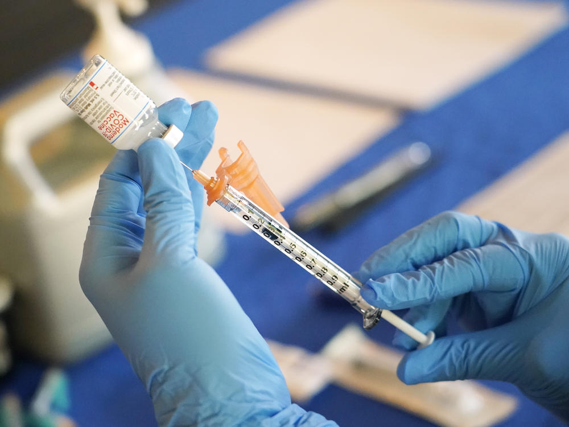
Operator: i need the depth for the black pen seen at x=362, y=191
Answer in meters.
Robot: 0.627 m
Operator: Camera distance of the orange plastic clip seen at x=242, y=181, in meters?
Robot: 0.407 m
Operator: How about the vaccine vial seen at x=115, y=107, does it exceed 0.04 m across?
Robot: no
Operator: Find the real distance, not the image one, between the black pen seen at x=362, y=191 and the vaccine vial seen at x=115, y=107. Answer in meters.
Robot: 0.276 m
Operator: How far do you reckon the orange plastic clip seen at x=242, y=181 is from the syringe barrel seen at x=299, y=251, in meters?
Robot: 0.040 m
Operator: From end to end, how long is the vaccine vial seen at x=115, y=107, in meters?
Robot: 0.046 m
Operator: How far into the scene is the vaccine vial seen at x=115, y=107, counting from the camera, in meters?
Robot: 0.377 m
